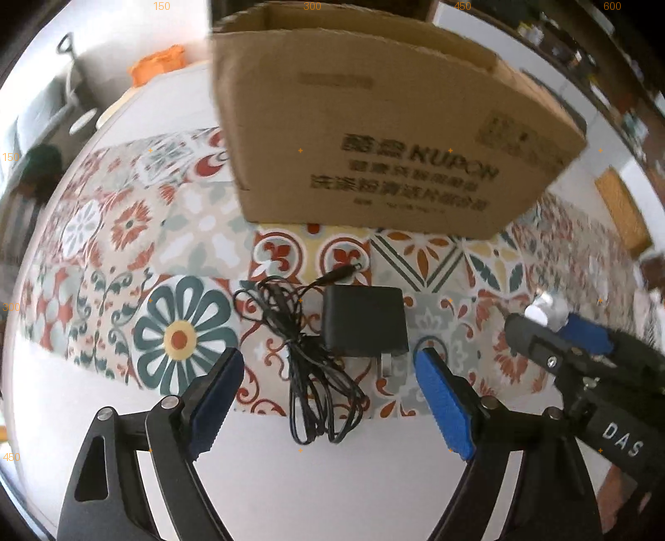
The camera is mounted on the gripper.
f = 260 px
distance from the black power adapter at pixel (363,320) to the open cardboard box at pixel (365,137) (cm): 10.4
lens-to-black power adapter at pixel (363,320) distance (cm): 15.1
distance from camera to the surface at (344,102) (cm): 9.8
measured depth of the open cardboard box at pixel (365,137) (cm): 11.9
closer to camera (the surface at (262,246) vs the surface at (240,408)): surface at (240,408)
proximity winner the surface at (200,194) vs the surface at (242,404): surface at (242,404)
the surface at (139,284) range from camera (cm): 16.9
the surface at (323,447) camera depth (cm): 14.3
